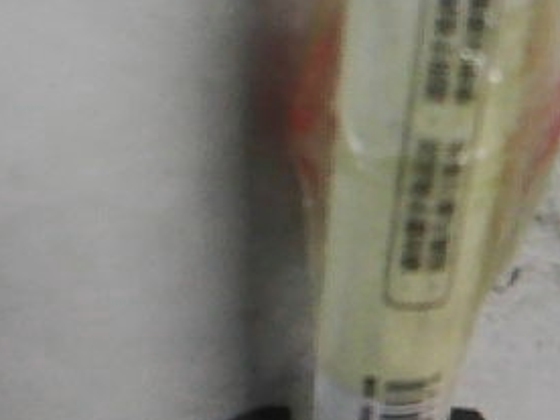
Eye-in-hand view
Operator: Can you tell how far point column 380, row 228 is from the camera?
Robot: 84 millimeters.
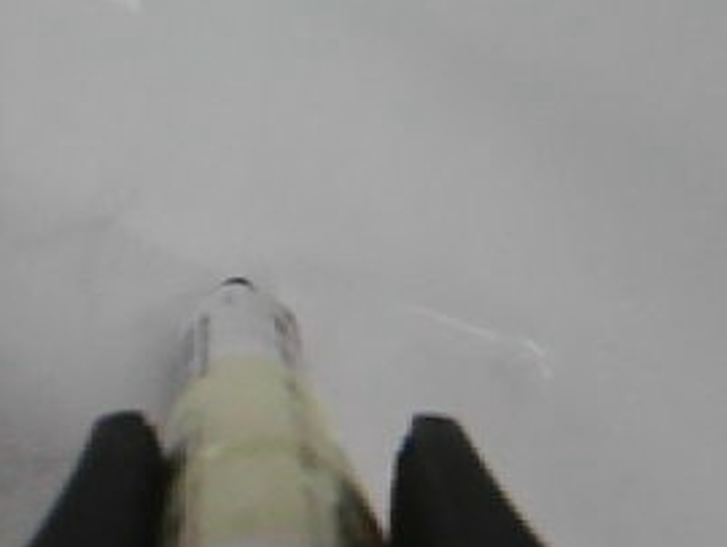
Operator: Can you tell how far point column 1, row 224 is from the camera?
Robot: 198 millimeters.
